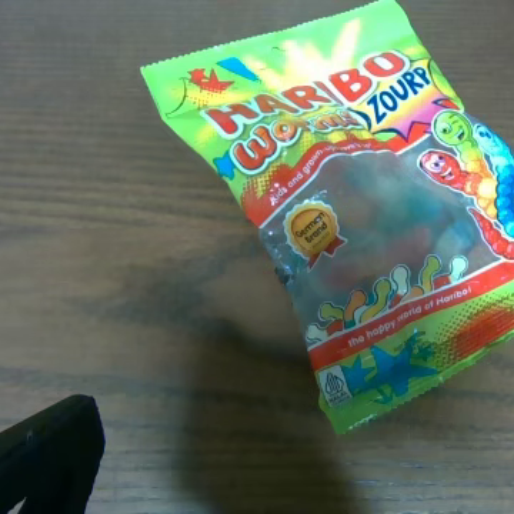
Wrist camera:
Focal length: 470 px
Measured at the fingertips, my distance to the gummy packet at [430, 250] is 104 millimeters.
